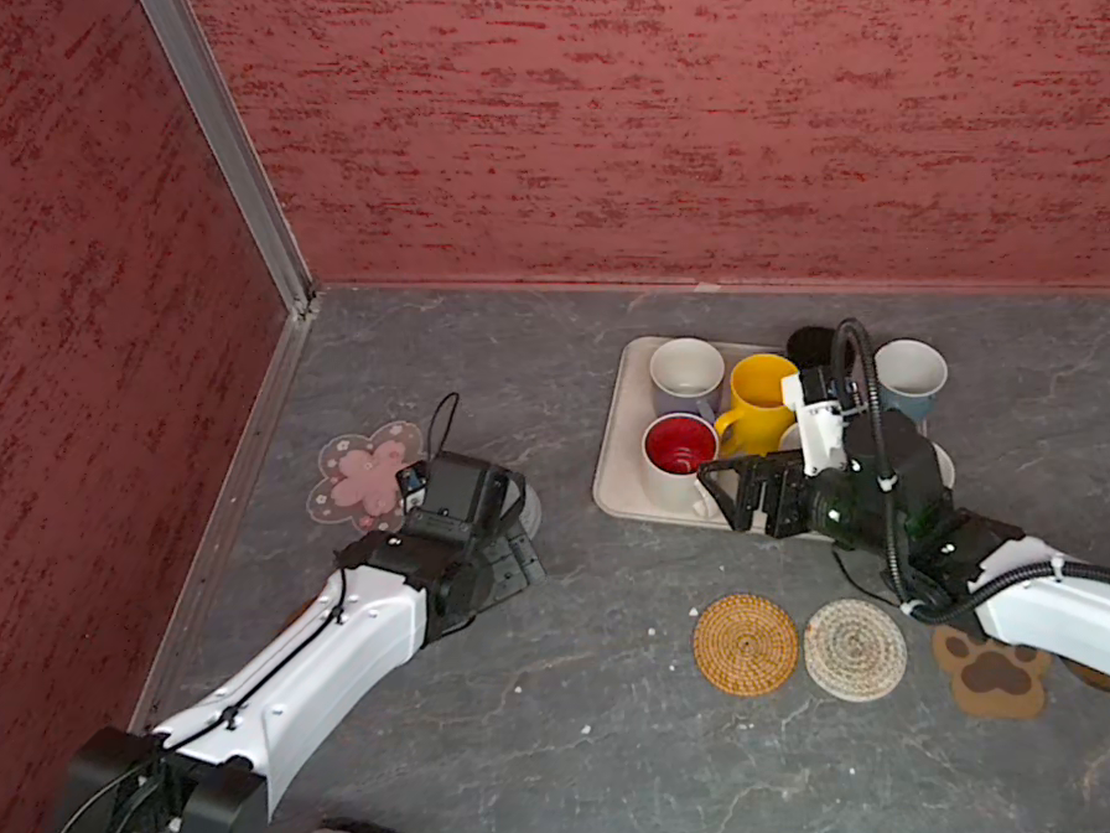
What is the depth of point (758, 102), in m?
1.034
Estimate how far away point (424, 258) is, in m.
1.238
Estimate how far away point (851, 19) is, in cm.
95.7
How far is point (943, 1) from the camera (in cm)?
94.0
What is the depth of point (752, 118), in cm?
105.0
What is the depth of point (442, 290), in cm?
124.7
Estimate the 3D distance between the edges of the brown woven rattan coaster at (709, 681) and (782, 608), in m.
0.106
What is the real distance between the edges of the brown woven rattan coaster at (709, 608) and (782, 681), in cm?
10.2
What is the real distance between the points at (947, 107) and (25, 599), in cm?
103.5
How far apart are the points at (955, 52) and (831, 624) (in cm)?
63.2
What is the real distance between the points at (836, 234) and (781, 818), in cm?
71.1
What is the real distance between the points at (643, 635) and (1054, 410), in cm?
58.2
